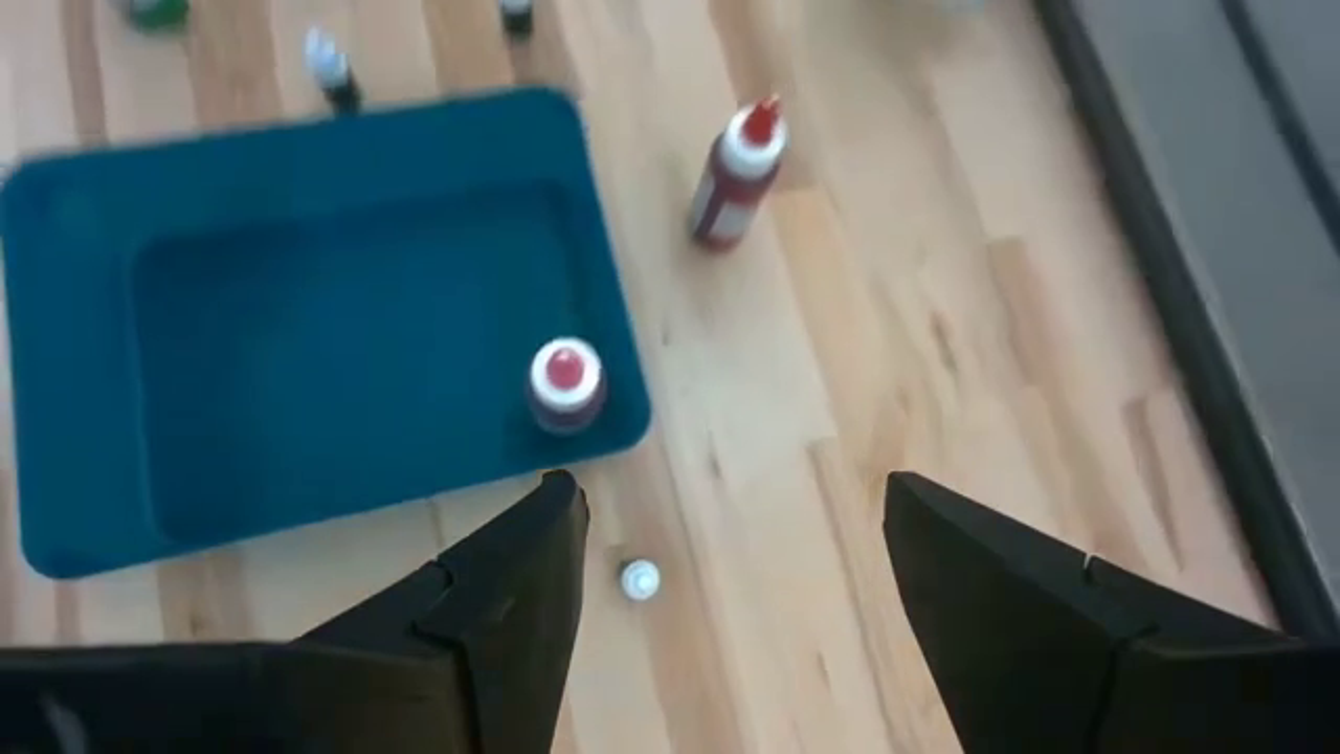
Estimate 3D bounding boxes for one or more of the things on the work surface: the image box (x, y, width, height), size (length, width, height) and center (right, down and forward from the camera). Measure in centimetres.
1. small white bottle: [620, 559, 42, 42]; [1.8, 1.8, 3.2]; [-1.6, 10.1, 33.9] cm

